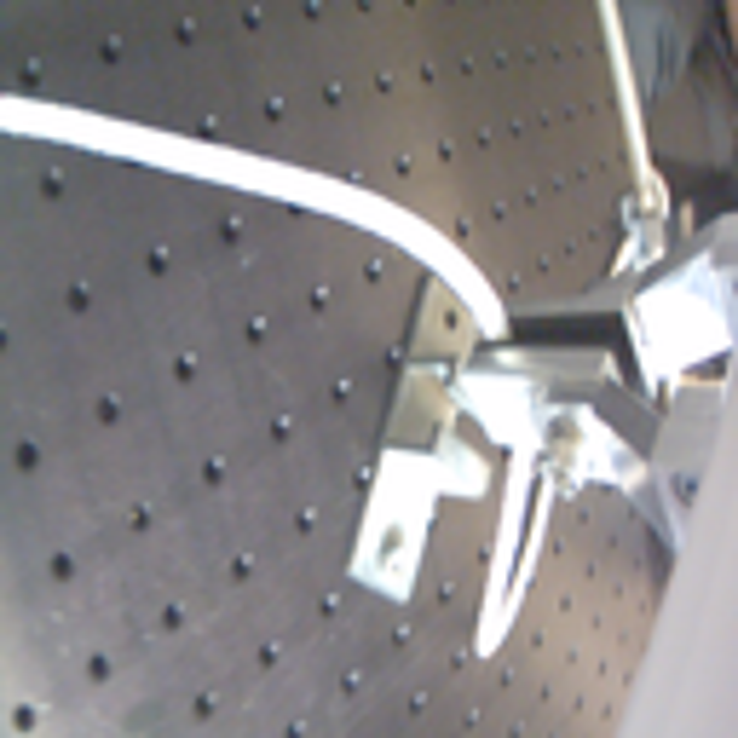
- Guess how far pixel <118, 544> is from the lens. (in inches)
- 6.6 in
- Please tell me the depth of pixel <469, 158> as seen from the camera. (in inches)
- 10.3 in
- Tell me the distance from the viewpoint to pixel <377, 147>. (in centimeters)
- 22.9 cm
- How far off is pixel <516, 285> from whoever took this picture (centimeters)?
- 27.9 cm
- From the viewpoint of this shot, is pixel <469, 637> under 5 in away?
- no
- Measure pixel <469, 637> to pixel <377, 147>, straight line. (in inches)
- 6.2 in
